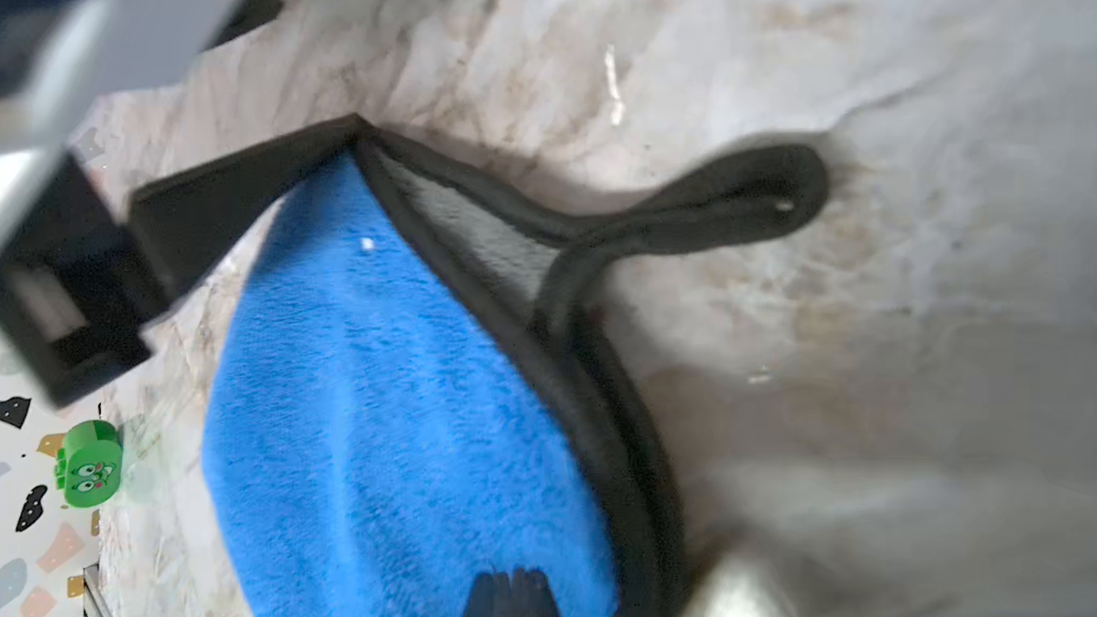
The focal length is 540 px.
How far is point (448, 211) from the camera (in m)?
0.15
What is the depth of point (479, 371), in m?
0.13
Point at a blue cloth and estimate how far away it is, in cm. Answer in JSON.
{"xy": [391, 469], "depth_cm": 14.4}
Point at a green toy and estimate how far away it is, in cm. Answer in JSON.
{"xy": [90, 446], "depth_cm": 45.5}
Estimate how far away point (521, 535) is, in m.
0.12
